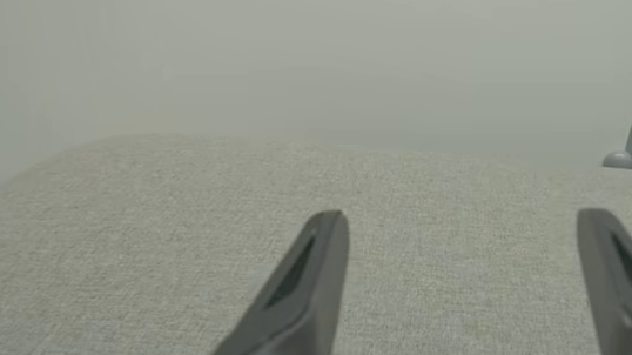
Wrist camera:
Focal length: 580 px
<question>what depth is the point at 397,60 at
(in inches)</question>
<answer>29.8 in.</answer>
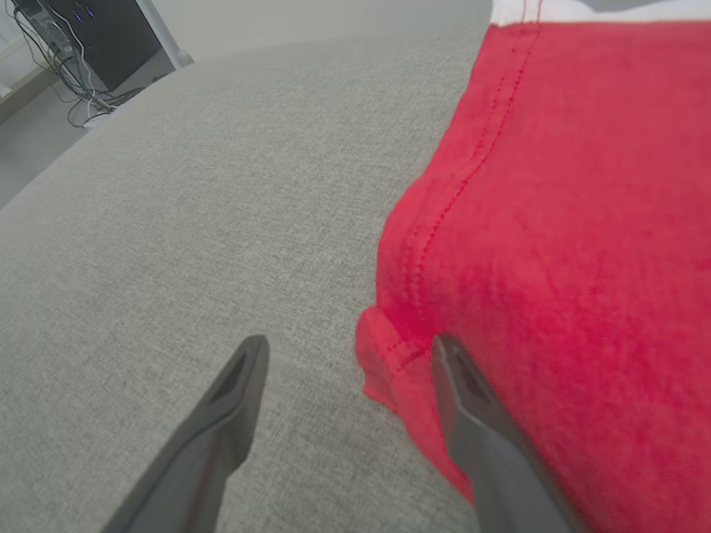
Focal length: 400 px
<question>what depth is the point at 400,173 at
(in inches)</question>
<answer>7.2 in.</answer>
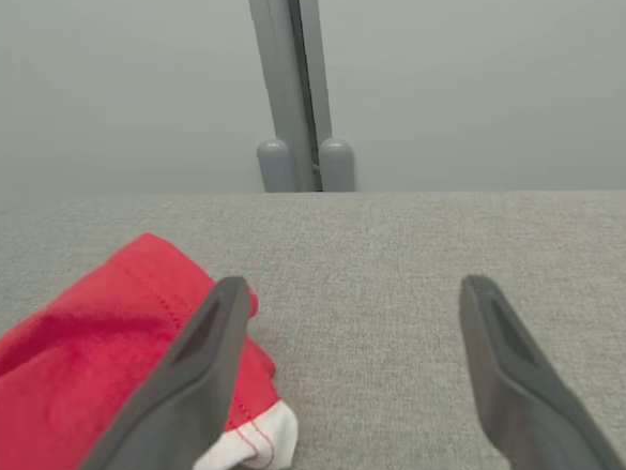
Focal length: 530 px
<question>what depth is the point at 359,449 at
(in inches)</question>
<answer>6.3 in.</answer>
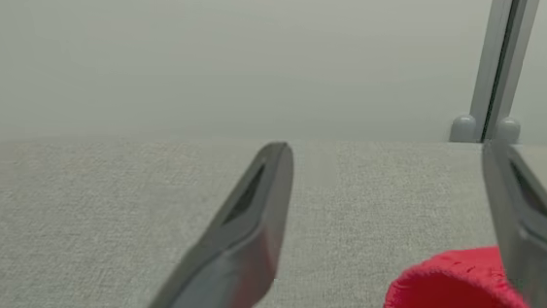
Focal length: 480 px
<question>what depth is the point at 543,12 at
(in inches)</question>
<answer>24.1 in.</answer>
